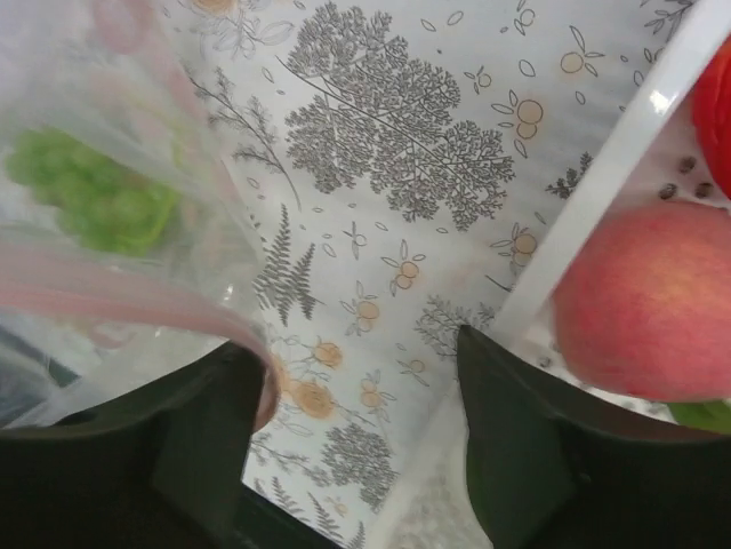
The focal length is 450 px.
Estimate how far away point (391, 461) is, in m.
0.292
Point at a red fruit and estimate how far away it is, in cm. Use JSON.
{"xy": [643, 296], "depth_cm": 13.7}
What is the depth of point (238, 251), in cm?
27.8
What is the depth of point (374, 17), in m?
0.207
